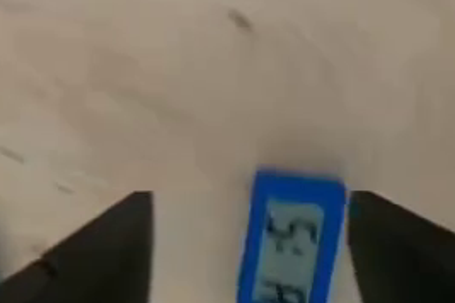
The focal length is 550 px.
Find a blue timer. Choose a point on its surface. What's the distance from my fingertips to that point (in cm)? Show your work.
Where the fingertips would meet: at (250, 212), depth ≈ 10.9 cm
Blue timer: at (299, 203), depth ≈ 20.5 cm
Forward = object depth - fingertip depth = 20.5 - 10.9 = 9.6 cm
Right of the fingertips ≈ 2.7 cm
Down from the fingertips ≈ 1.3 cm
Distance = √(forward² + right² + down²) = √(9.6² + 2.7² + 1.3²) = 10.1 cm
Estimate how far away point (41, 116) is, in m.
0.23
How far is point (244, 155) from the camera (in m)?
0.22
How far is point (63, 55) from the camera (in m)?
0.22
